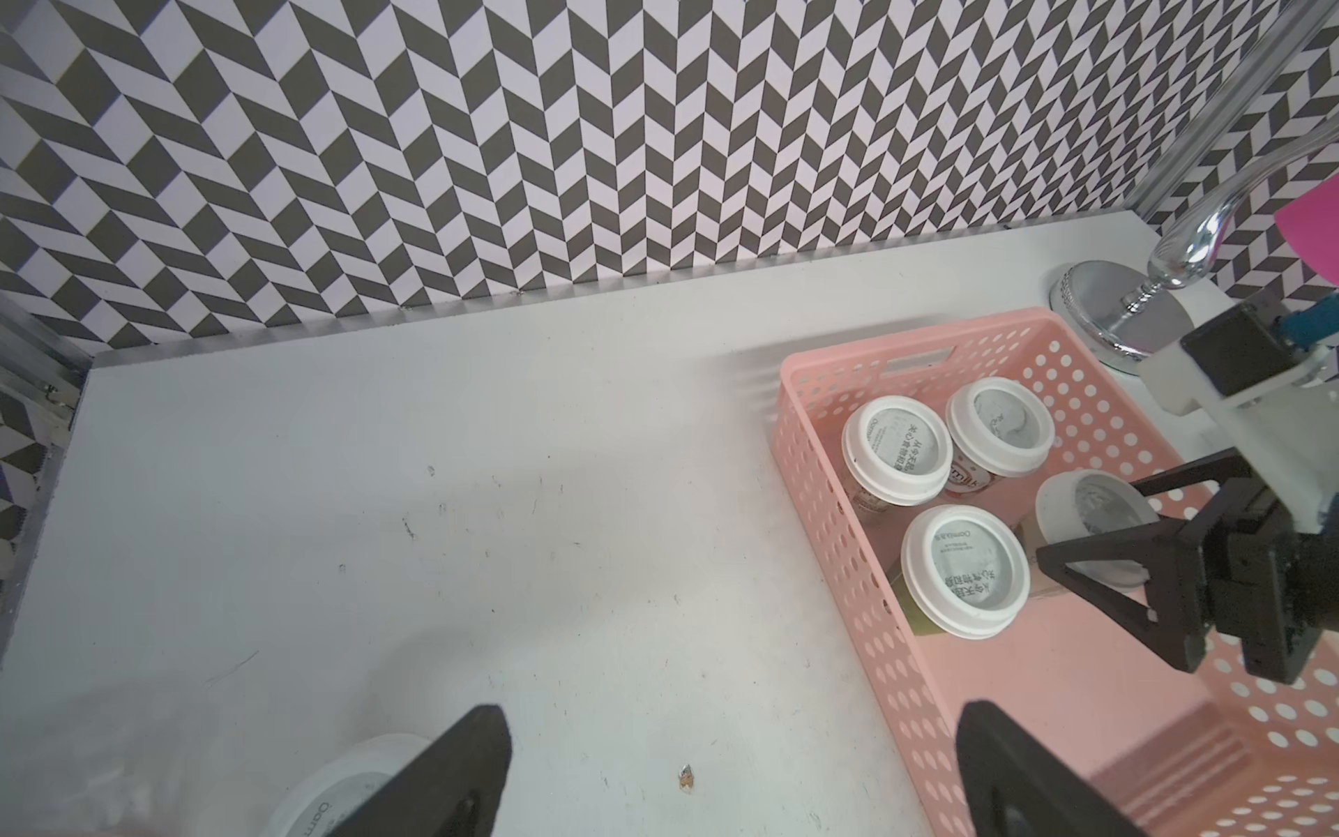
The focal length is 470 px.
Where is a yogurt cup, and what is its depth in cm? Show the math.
Position in the image: (1001, 428)
Endpoints: (950, 436), (1054, 436)
Span in pixels = 1054 - 950 = 104 px
Actual span: about 7.2 cm
Distance = focal length * actual span / span in pixels = 470 * 7.2 / 104 = 32.5 cm
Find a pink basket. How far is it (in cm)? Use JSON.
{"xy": [1211, 751], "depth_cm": 31.0}
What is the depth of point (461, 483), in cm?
34.1
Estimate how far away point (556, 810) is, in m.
0.25
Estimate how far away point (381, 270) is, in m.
0.39
